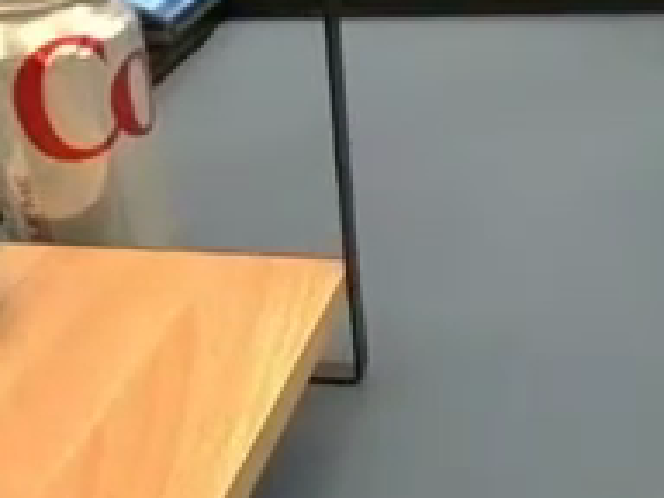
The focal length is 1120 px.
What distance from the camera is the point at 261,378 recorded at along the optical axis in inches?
12.53

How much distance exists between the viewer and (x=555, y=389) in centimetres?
38.6

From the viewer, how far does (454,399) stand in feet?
1.262

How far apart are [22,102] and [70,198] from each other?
0.039m

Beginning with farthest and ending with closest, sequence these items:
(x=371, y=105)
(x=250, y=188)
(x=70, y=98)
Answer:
(x=371, y=105) → (x=250, y=188) → (x=70, y=98)

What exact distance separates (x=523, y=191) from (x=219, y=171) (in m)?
0.153

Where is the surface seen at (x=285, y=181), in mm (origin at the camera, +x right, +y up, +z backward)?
(-24, 32, -559)

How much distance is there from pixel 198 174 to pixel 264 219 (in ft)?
0.223

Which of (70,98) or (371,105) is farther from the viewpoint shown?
(371,105)

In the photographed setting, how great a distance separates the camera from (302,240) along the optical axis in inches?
19.67

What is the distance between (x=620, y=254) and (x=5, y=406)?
0.267 metres

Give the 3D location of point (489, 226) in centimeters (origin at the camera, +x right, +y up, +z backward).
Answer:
(6.8, 0.9, -49.9)

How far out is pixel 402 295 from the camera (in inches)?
17.80

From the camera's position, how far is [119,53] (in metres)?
0.401

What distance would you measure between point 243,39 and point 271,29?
0.028 m

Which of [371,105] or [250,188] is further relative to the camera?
[371,105]

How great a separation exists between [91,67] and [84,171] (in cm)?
3.7

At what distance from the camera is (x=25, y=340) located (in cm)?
34.4

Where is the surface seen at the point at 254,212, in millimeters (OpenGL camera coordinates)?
(-37, 16, -528)

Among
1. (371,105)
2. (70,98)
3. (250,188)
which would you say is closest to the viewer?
(70,98)

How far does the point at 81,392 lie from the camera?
31.5 cm

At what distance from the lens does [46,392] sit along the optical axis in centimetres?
31.6
